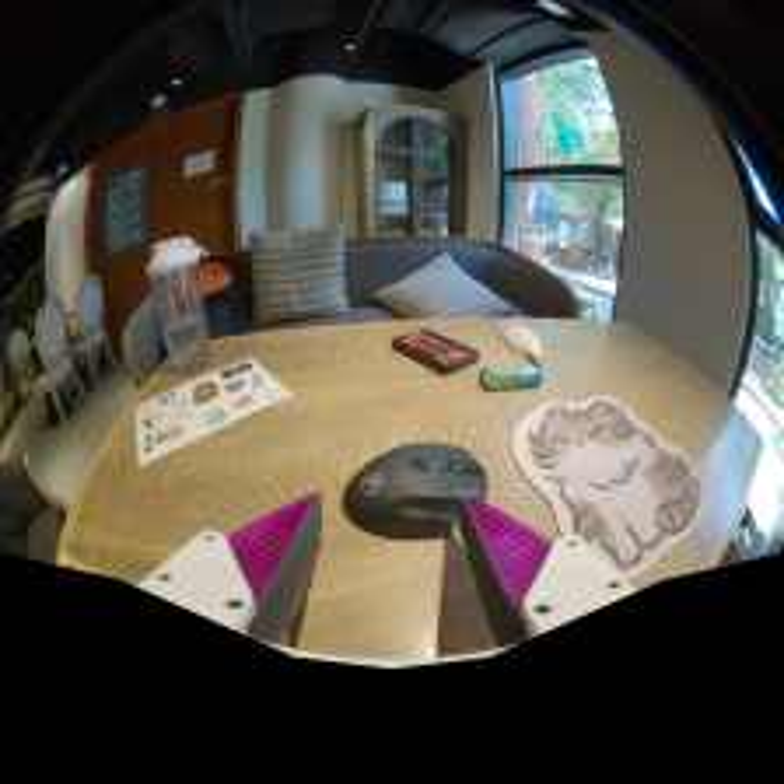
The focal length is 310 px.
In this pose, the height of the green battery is 2.2 cm.
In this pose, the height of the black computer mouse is 3.9 cm.
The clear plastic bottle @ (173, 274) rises 21.3 cm from the table.
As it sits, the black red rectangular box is 1.8 cm tall.
